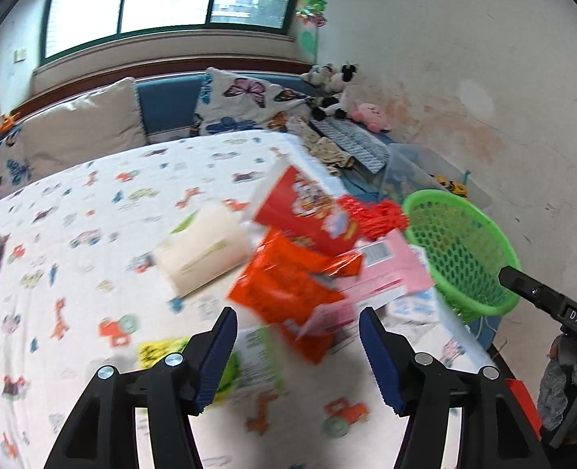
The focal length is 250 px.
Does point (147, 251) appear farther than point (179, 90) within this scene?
No

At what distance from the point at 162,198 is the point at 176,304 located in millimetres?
181

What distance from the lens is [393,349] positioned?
7.7 cm

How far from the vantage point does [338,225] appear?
0.249 m

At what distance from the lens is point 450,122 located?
83.3 centimetres

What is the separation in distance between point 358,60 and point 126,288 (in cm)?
153.8

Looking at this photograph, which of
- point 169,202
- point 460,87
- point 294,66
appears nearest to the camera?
point 169,202

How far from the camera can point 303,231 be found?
0.248 meters

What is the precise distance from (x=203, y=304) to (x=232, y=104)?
3.427 ft

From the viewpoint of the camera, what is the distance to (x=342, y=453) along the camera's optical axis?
14.0 cm

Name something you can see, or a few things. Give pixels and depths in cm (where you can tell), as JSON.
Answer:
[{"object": "orange wrapper", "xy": [285, 285], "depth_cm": 21.9}, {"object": "window", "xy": [164, 5]}]

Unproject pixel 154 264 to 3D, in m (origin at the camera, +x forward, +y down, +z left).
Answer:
(0.248, 0.031, 0.151)

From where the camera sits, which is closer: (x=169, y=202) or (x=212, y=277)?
(x=212, y=277)

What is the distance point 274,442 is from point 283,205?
21.3cm

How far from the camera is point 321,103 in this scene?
49.44 inches

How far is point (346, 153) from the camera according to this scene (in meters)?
1.116

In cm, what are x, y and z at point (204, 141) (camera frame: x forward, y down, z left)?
(48.6, -20.2, 18.2)

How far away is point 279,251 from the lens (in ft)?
0.787
